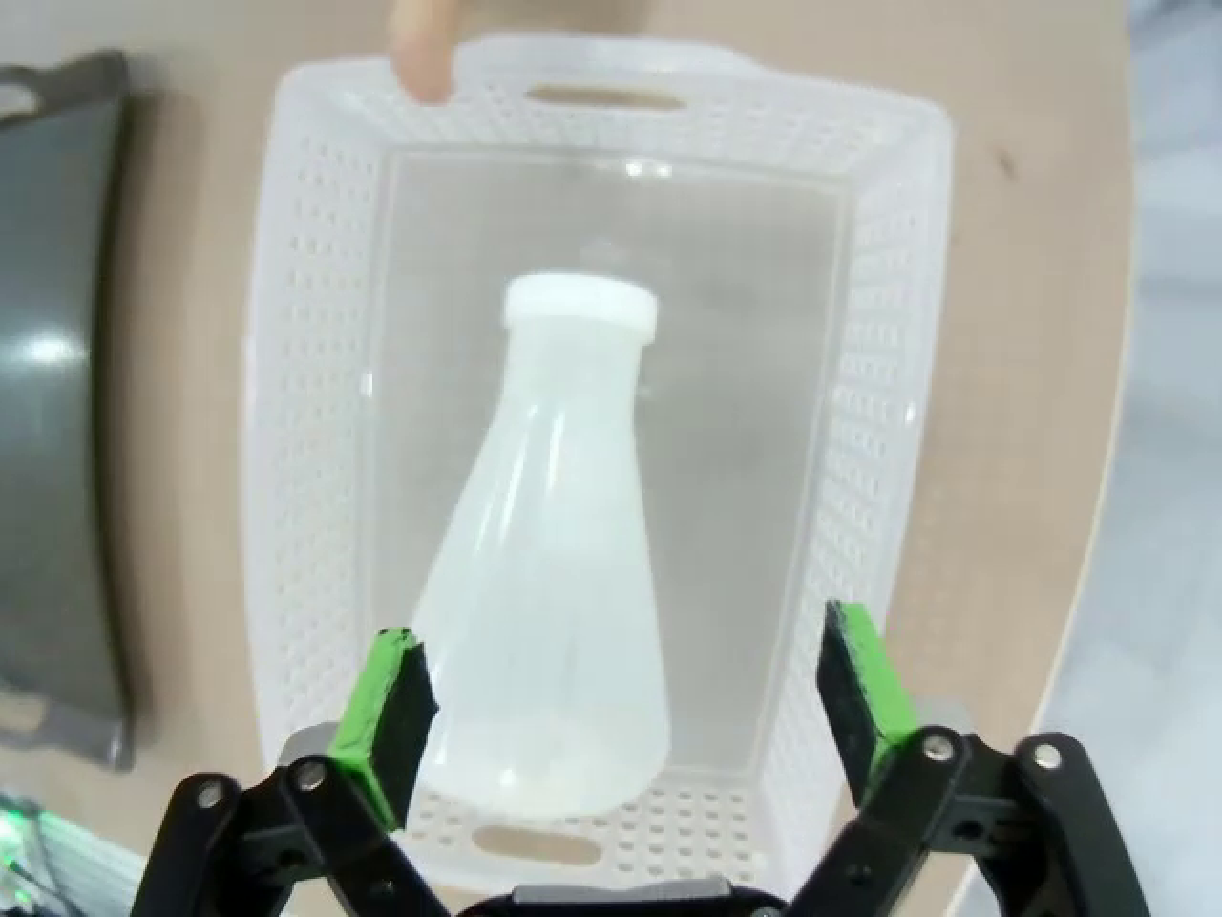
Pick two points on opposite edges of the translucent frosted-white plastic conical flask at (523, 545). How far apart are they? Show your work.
Actual size ≈ 6.8 cm
Edge pixels: (439, 548), (645, 542)
Size in pixels = √((645 − 439)² + (548 − 542)²) = 206 px
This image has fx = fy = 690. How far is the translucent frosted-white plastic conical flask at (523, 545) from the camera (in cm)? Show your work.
Depth = focal length × actual size ÷ size in pixels = 690 × 6.8 ÷ 206 = 22.8 cm
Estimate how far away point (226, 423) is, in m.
0.29
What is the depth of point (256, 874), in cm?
10.1
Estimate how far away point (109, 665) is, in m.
0.32
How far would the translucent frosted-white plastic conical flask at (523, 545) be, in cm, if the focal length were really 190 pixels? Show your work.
Depth = focal length × actual size ÷ size in pixels = 190 × 6.8 ÷ 206 = 6.3 cm
